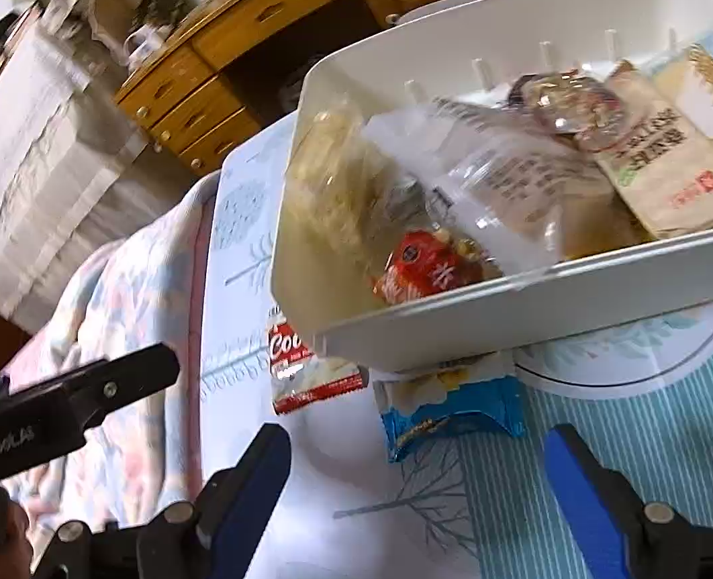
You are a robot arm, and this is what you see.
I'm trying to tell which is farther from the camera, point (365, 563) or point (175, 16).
point (175, 16)

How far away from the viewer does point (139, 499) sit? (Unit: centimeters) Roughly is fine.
48

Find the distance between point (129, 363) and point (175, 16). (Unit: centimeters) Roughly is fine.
161

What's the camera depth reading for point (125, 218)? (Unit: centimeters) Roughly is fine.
139

